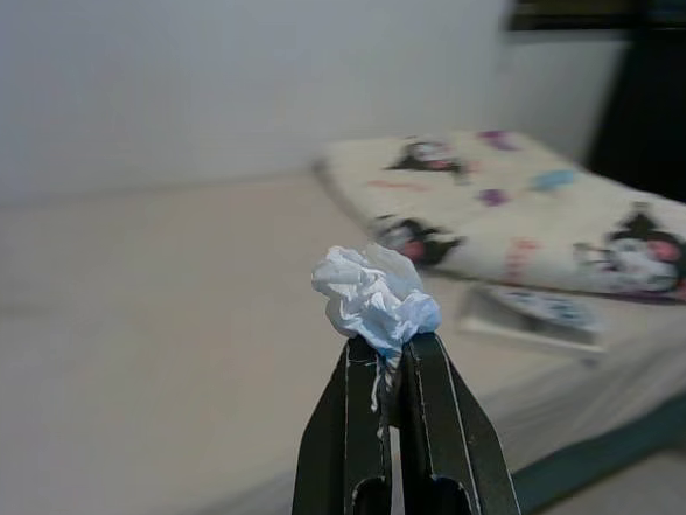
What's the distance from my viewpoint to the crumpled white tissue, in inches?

3.8

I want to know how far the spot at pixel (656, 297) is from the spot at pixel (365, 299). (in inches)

34.5

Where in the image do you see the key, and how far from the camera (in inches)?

can't see any key

